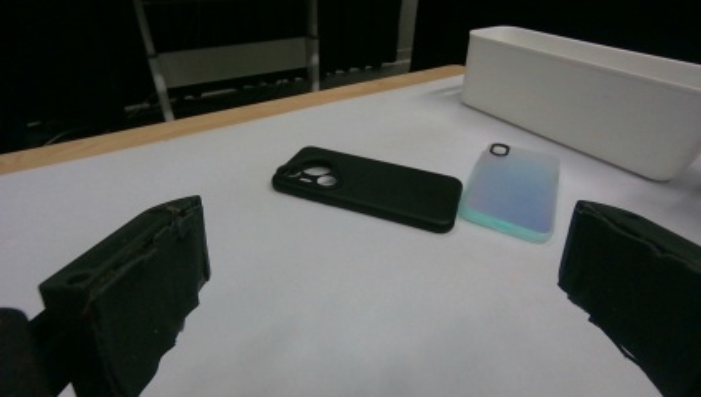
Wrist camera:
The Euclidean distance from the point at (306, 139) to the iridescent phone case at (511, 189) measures 220 mm.
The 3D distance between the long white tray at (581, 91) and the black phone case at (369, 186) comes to 257 mm.
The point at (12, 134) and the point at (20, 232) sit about 1595 mm from each other.
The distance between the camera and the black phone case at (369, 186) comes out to 319 mm.
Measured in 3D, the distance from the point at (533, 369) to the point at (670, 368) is 156 mm.
